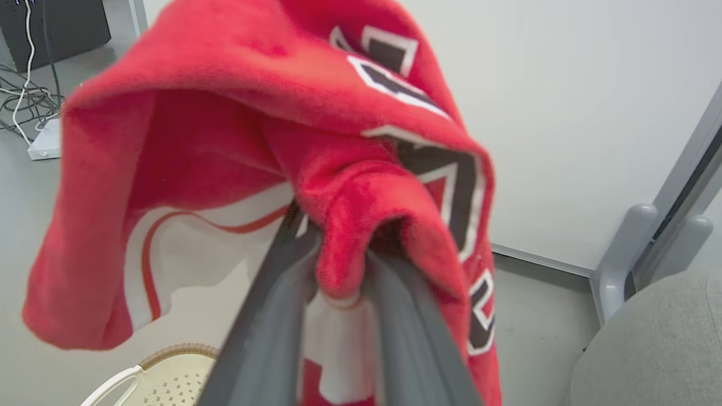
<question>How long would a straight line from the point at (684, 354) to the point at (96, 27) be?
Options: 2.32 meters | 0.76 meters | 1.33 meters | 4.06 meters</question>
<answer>2.32 meters</answer>
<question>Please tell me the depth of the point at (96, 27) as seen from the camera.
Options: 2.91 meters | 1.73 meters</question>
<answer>1.73 meters</answer>
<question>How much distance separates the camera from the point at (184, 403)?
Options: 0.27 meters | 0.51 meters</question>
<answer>0.51 meters</answer>
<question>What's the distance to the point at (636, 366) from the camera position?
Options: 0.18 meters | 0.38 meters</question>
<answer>0.38 meters</answer>
